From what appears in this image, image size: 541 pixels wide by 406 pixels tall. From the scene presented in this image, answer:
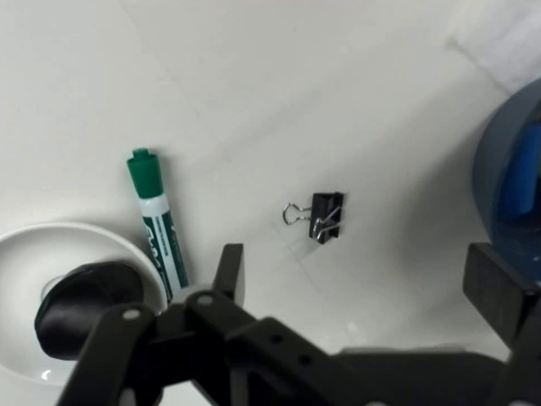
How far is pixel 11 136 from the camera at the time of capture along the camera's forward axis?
23.6cm

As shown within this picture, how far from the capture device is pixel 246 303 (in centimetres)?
30.7

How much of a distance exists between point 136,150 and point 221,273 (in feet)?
0.46

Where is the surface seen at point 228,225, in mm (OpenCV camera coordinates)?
(-28, 15, 281)

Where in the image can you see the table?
(254, 73)

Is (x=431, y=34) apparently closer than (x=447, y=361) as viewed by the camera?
No

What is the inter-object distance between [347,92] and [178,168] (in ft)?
0.38

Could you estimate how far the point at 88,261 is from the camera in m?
0.27

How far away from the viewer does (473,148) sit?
28.9 centimetres

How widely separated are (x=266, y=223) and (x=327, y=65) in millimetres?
110

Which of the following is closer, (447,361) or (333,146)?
(447,361)

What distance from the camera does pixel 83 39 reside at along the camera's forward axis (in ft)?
0.73

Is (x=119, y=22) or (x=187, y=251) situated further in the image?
(x=187, y=251)

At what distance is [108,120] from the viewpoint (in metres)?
0.24

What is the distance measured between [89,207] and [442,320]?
291 millimetres

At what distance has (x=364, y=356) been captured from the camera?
9.5cm

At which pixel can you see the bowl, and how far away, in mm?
(496, 146), 247 mm

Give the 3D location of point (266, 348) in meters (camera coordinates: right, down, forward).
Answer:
(-0.001, 0.031, 0.088)

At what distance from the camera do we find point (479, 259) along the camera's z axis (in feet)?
0.48
